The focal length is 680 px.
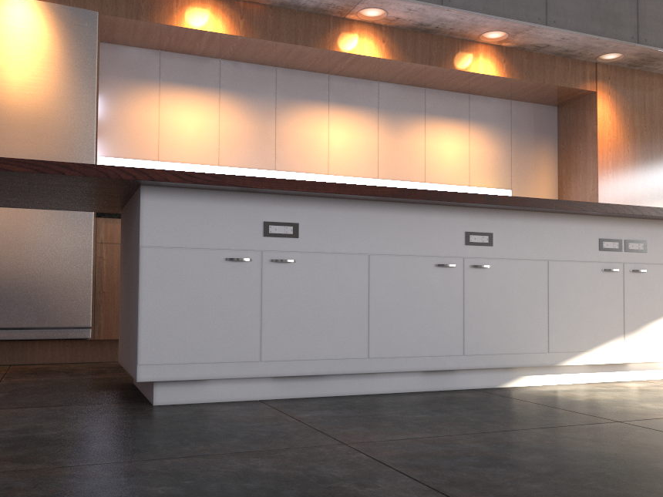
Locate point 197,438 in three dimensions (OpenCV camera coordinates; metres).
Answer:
(-0.43, 0.61, 2.16)

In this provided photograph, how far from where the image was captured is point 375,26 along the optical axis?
568cm

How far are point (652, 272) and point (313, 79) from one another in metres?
3.36

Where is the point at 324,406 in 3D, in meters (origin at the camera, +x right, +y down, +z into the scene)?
(-0.03, 0.66, 2.83)

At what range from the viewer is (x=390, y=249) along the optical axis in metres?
3.22

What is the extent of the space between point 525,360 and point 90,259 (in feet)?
9.67

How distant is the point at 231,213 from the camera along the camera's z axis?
2.95m

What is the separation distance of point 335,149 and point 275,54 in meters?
0.97

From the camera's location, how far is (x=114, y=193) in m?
3.03

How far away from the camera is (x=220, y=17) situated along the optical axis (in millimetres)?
5186

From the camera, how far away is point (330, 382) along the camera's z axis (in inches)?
123

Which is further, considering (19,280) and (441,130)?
(441,130)

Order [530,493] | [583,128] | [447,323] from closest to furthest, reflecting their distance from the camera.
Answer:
[530,493], [447,323], [583,128]

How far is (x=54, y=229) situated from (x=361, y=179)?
2715 mm

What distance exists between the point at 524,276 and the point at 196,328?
170cm

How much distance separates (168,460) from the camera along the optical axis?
1.87 meters

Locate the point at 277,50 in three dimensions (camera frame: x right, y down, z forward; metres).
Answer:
(-0.43, -1.59, 5.53)

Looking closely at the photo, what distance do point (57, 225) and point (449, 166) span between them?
3.56 metres

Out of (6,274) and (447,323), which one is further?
(6,274)

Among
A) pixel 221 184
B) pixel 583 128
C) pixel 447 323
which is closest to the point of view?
pixel 221 184

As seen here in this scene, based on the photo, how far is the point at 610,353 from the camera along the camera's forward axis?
145 inches

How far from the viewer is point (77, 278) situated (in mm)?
4636

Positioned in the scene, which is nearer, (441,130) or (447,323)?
(447,323)
